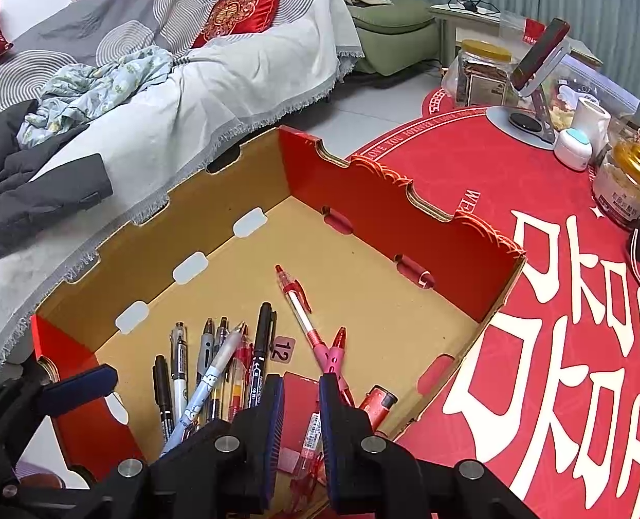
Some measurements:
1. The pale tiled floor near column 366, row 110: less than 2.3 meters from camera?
Yes
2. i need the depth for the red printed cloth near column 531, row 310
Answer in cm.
23.6 centimeters
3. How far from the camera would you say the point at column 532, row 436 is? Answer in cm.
17.0 centimeters
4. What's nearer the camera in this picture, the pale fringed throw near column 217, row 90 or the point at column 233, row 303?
The point at column 233, row 303
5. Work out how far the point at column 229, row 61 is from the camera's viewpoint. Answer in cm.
83.7 centimeters
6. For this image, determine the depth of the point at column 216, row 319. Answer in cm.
26.2 centimeters
